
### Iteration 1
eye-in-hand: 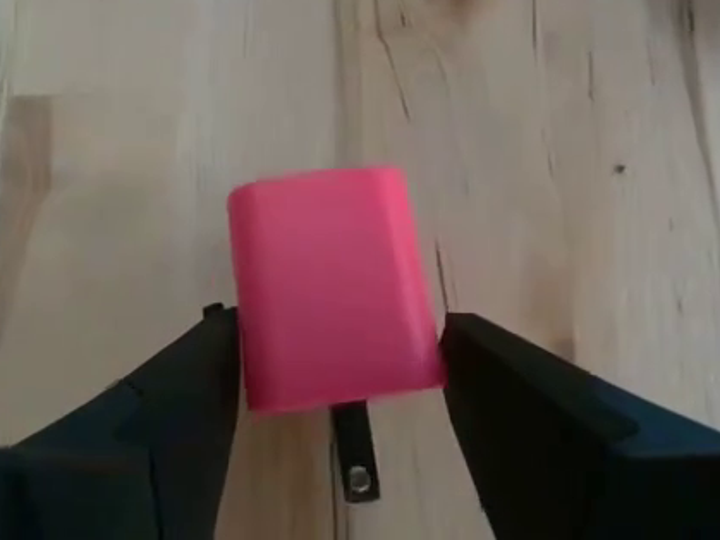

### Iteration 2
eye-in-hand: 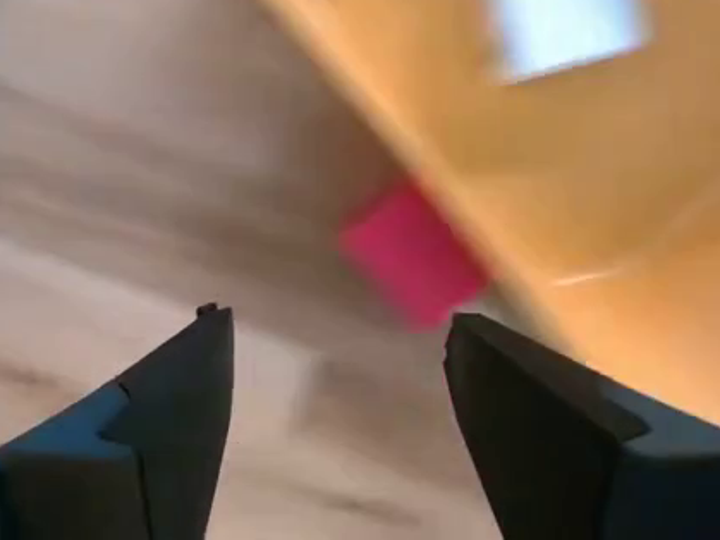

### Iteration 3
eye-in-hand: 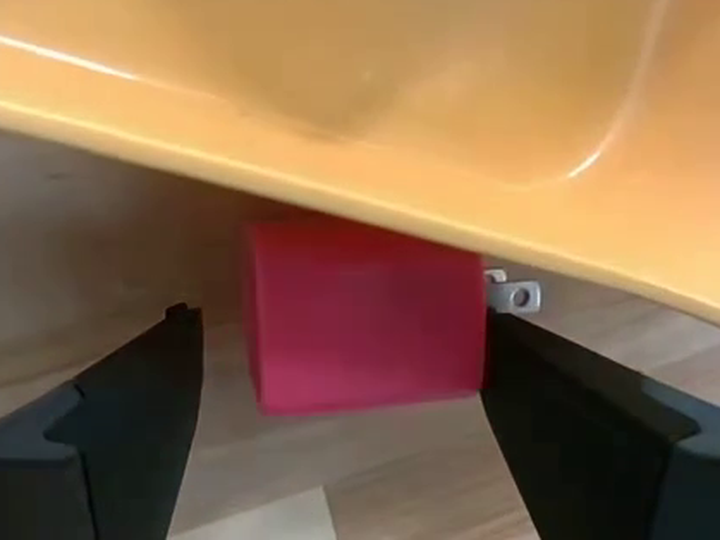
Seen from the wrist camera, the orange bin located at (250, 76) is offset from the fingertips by 1.9 cm left.
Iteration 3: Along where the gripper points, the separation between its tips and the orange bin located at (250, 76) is 2.4 cm.
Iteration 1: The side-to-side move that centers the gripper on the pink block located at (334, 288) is 0.4 cm left.
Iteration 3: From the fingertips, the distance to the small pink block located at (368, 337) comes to 1.5 cm.
